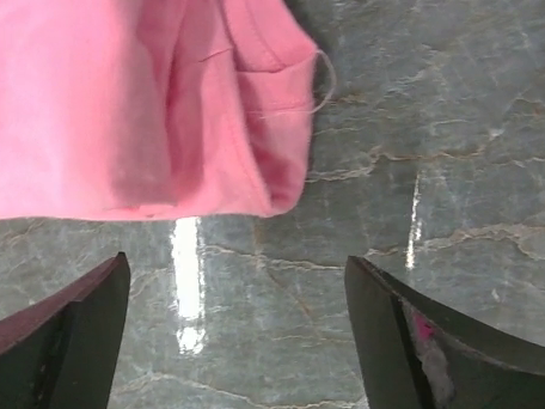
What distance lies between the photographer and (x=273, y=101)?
7.49 inches

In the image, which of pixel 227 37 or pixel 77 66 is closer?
pixel 77 66

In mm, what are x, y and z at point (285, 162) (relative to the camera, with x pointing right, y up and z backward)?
(5, 18, -197)

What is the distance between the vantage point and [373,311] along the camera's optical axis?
0.399 ft

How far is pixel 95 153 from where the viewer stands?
6.33 inches

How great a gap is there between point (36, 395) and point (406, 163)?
0.162m

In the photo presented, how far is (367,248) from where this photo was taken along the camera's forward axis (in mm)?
207

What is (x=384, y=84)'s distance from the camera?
0.640 ft

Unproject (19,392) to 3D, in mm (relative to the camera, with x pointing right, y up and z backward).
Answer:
(-42, -31, -74)

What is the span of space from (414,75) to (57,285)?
7.78 inches

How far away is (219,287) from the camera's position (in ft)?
0.725

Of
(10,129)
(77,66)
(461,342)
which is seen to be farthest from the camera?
(10,129)

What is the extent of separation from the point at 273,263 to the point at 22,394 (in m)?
0.146

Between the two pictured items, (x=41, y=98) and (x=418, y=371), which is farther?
(x=41, y=98)

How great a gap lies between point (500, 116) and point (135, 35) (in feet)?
0.469

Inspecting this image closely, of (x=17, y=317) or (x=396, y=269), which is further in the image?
(x=396, y=269)

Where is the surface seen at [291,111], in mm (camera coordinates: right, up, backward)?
(7, 38, -191)

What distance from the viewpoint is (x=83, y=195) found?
0.177 metres

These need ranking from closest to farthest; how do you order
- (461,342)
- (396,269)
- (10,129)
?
1. (461,342)
2. (10,129)
3. (396,269)

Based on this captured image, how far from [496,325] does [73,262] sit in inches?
7.85

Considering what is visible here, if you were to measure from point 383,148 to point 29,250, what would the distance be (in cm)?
18.2

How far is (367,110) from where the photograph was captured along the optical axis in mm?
198

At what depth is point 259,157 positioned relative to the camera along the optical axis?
0.196 metres
